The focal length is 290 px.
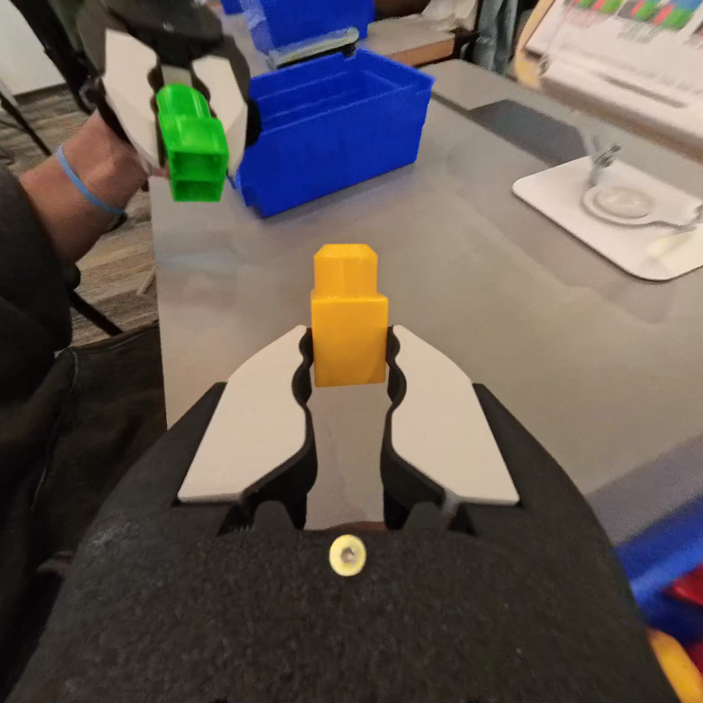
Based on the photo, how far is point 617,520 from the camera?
200mm

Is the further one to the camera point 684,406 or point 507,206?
point 507,206

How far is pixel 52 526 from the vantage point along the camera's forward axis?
0.27 m

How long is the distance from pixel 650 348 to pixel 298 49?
2.869 ft

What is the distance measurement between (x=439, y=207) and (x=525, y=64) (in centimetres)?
15.9

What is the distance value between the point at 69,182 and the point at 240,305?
0.714 ft

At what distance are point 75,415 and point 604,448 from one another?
524 millimetres

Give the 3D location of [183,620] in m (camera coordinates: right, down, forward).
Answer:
(-0.024, 0.038, 0.042)

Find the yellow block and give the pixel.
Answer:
(348, 335)

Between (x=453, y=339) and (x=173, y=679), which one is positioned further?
(x=453, y=339)

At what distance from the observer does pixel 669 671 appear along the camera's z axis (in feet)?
0.46

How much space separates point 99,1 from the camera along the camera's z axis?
0.19 meters

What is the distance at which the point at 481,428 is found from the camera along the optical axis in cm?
7.8

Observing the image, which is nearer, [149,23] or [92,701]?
[92,701]

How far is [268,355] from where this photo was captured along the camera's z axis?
0.10m

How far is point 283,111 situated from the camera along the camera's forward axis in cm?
50.0

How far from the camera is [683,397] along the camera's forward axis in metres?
0.24

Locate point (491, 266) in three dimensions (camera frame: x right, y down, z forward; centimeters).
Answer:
(16.1, -9.7, 33.9)
